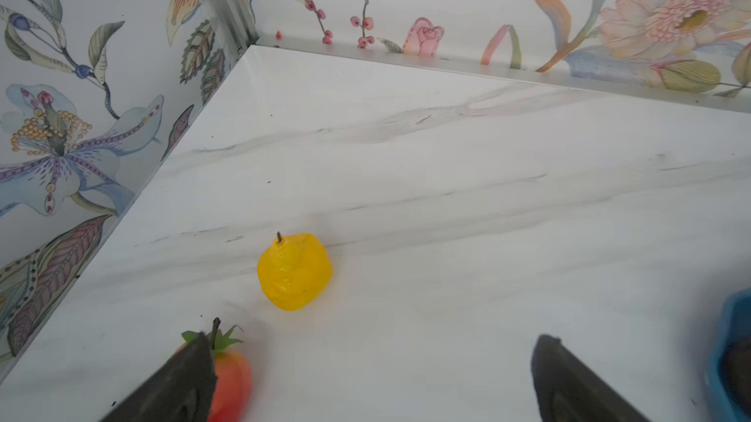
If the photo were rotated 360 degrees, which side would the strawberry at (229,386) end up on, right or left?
left
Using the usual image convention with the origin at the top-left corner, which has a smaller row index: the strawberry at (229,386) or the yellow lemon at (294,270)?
the yellow lemon
